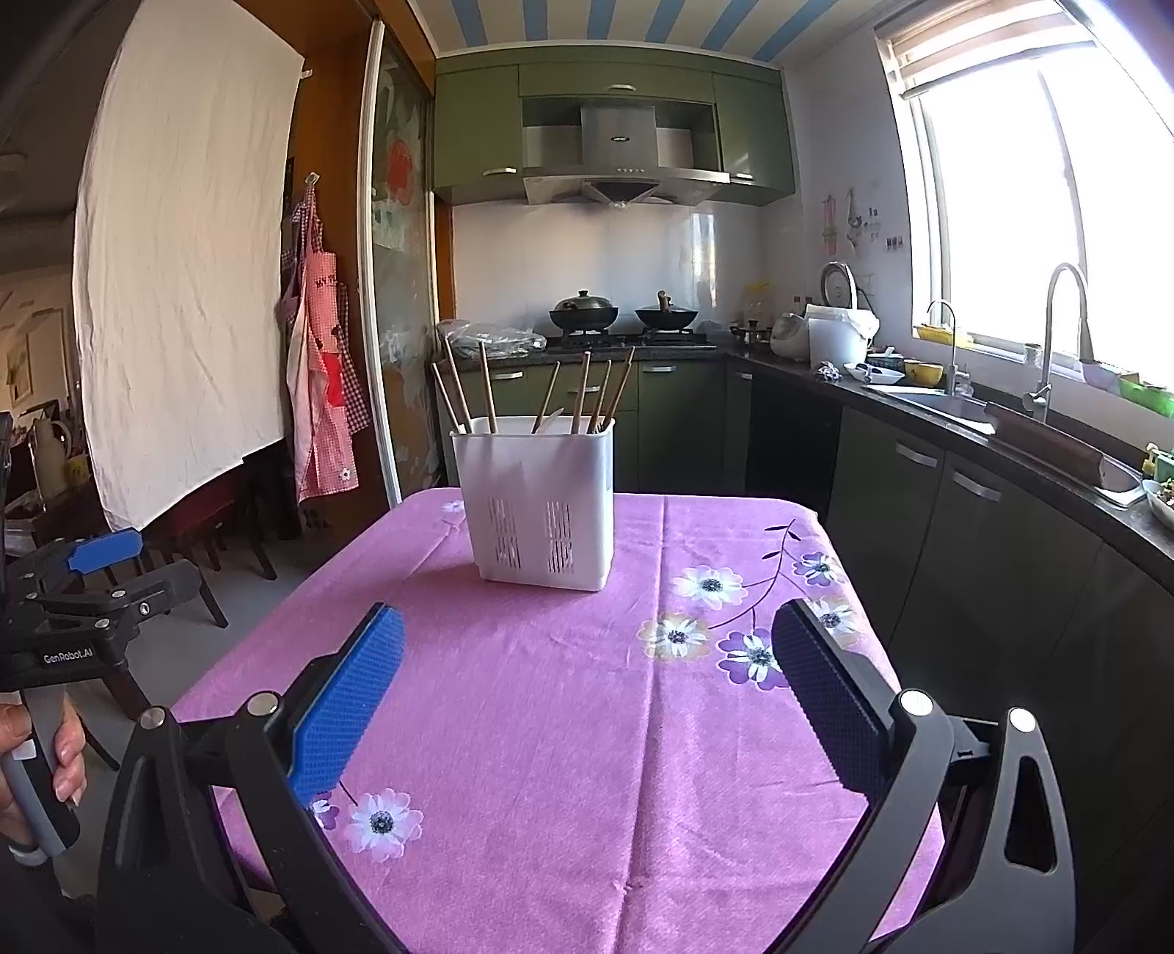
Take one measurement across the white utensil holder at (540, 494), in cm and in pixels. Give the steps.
True size ≈ 14.0 cm
Edge pixels: (464, 503), (613, 503)
Size in pixels = 613 - 464 = 149 px
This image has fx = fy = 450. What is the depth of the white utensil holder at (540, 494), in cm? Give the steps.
Distance = focal length · true size / size in pixels = 450 · 14.0 / 149 = 42.3 cm
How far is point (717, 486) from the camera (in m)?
2.094
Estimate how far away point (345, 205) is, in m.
1.074
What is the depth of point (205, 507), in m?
1.334
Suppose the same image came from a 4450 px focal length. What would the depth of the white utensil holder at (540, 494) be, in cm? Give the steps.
Distance = focal length · true size / size in pixels = 4450 · 14.0 / 149 = 418.1 cm
